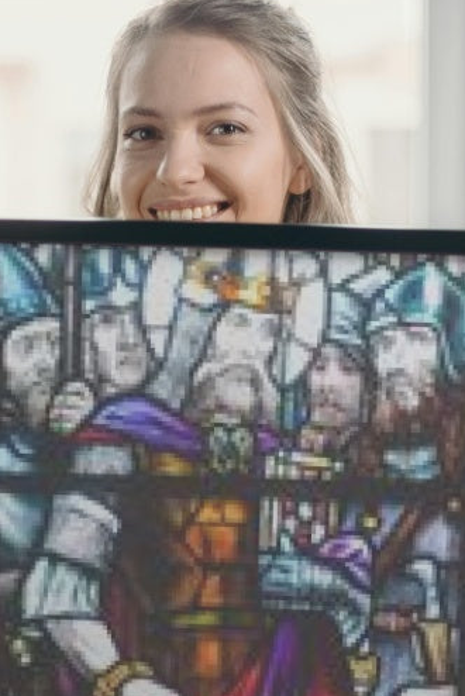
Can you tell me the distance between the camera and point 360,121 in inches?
104

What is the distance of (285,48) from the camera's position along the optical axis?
1168mm

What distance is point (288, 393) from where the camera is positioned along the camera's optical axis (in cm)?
88

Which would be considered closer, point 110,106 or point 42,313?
point 42,313

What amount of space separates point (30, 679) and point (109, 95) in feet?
1.67

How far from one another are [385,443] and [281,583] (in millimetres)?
103

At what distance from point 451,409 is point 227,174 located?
11.8 inches

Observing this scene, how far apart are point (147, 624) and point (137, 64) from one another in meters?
0.45

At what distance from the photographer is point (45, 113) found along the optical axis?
2.63 m

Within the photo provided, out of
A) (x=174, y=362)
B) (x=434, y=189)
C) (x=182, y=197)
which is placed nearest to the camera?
(x=174, y=362)

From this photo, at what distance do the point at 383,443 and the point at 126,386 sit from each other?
6.0 inches

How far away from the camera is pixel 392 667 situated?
884 mm

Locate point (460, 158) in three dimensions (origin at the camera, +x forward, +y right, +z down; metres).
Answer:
(2.62, 0.38, -0.32)

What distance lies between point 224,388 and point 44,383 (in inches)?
4.1

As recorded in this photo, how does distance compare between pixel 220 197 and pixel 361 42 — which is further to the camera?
pixel 361 42

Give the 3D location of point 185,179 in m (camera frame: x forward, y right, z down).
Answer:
(1.08, -0.03, -0.12)

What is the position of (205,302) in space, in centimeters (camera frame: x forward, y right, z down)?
(89, -2, -3)

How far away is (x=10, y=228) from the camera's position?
0.88 meters

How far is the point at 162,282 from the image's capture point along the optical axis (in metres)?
0.89

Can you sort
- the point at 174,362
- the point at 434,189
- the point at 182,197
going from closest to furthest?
the point at 174,362
the point at 182,197
the point at 434,189

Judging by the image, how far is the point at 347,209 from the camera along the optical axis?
3.95ft

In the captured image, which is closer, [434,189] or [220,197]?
[220,197]

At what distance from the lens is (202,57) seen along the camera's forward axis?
1.13 meters
